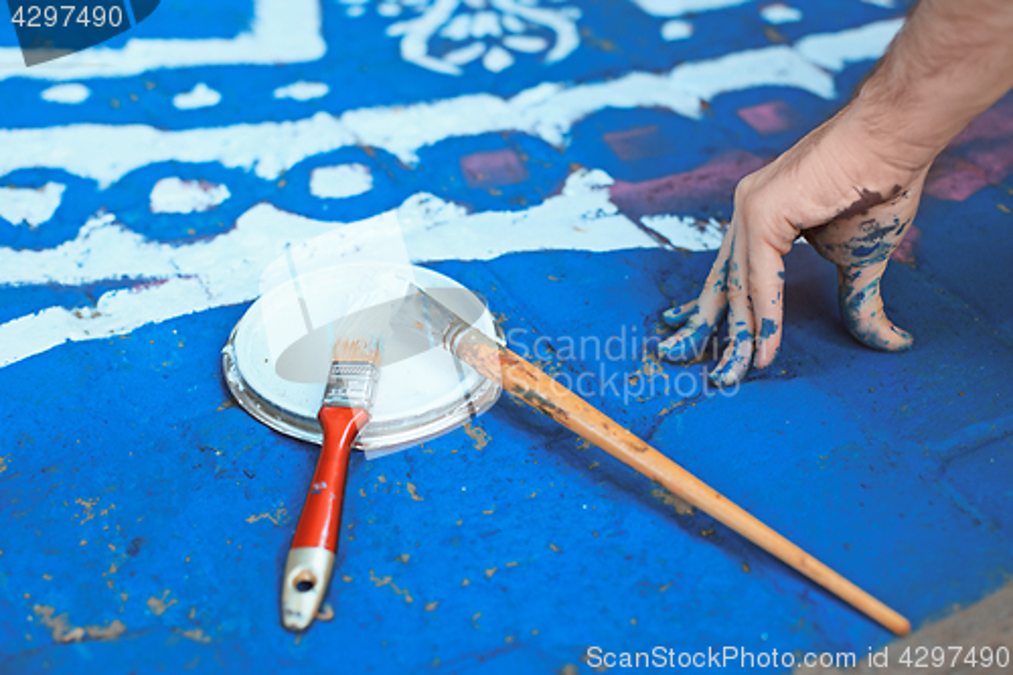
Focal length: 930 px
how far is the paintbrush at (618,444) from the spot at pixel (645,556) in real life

2.5 inches

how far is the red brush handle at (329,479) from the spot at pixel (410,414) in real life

2.8 inches

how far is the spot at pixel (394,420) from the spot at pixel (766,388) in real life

9.5 inches

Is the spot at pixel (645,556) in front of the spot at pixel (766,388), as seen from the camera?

yep

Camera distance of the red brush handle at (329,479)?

20.1 inches

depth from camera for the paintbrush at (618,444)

20.6 inches

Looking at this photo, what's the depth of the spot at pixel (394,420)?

21.9 inches

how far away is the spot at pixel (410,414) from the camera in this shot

22.1 inches

